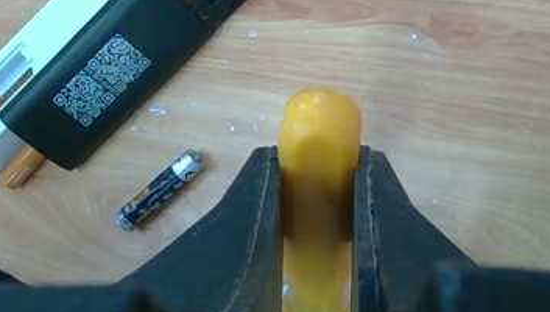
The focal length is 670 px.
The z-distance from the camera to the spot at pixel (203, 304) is 7cm.
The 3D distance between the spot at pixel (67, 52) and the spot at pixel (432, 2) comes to 15cm.
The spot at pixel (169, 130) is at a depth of 29cm.
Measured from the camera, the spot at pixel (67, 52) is 28cm away.
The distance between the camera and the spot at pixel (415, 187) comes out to 24cm.
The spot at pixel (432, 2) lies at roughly 25cm from the camera.
